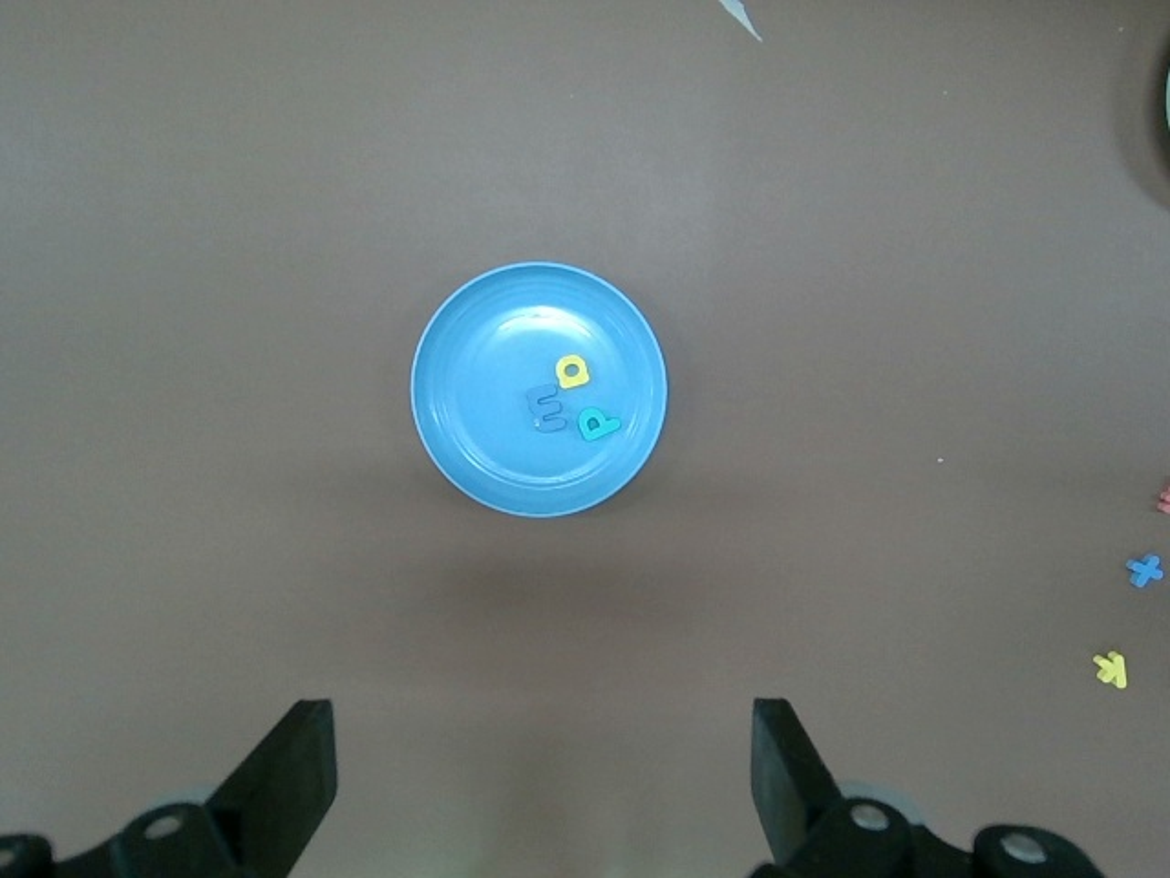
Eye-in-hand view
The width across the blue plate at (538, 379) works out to 197 mm.
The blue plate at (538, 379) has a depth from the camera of 566 mm.
